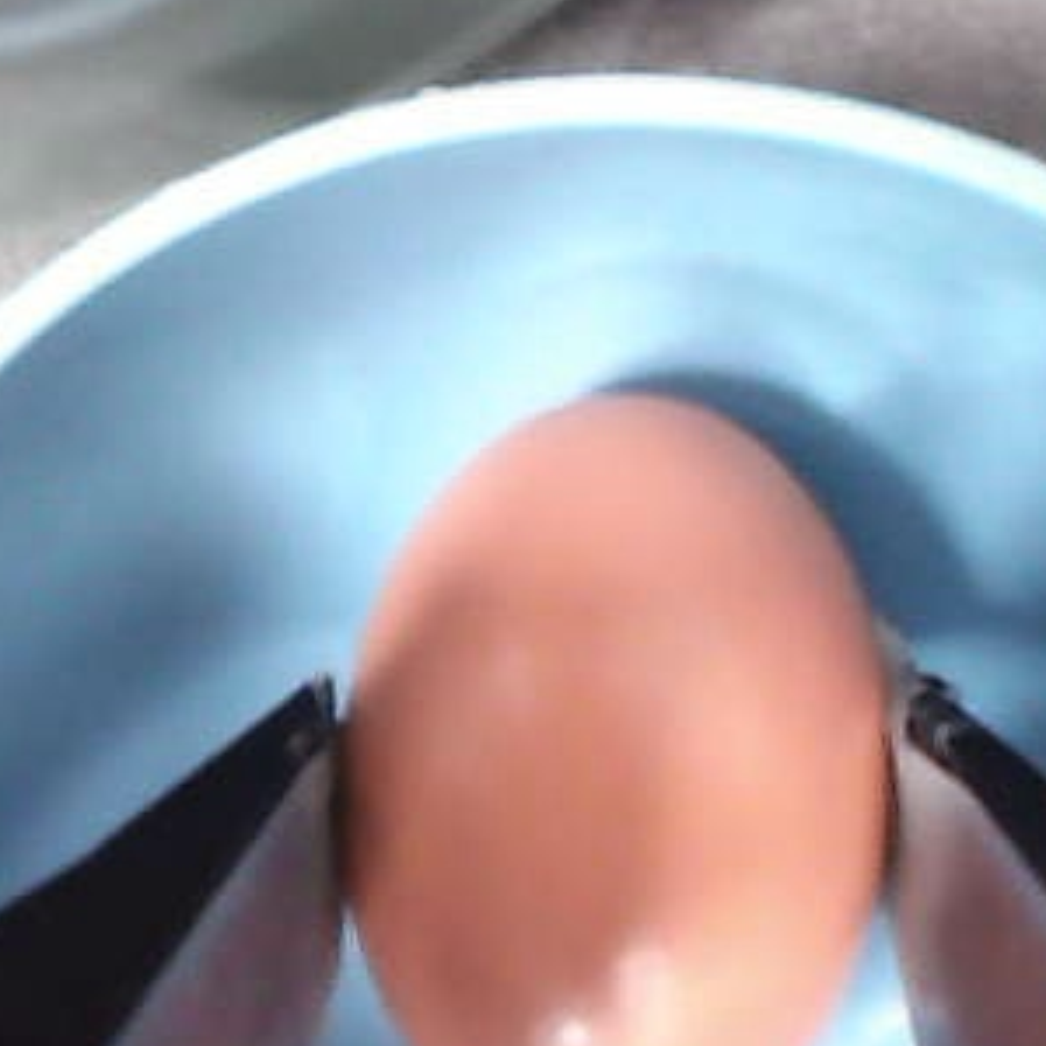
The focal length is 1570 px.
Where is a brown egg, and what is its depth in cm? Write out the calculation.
Pixel: (617, 708)
Endpoints: (344, 776), (886, 776)
Size in the image = 886 - 344 = 542 px
Physical size ≈ 4.1 cm
Distance from the camera = focal length · physical size / size in the image = 1570 · 4.1 / 542 = 11.9 cm
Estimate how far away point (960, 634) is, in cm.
13.6
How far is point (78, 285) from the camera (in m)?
0.096
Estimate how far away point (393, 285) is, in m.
0.110
